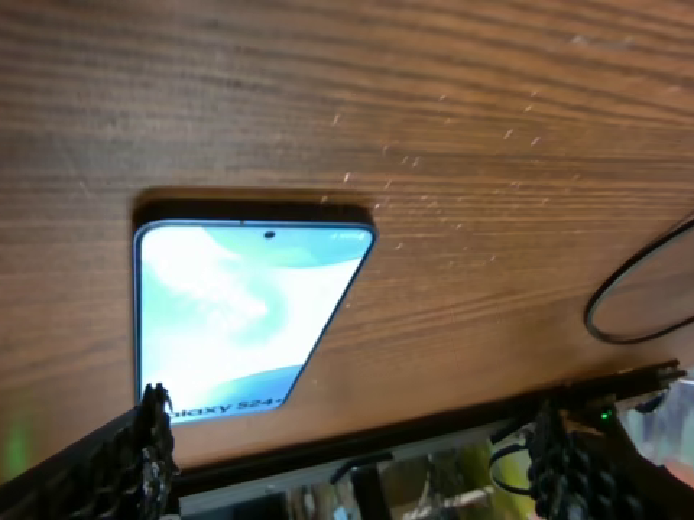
How far does the camera sit from the spot at 216,55?
Answer:
4.1 inches or so.
How far does the camera sit from the spot at 524,142?
Answer:
6.0 inches or so.
How far does the camera sit from the spot at 41,298?
Answer:
6.0 inches or so.
How far does the camera sit from the spot at 538,285?
Answer:
9.9 inches or so.
How far does the camera sit from the spot at 87,77?
Answer:
3.9 inches or so.
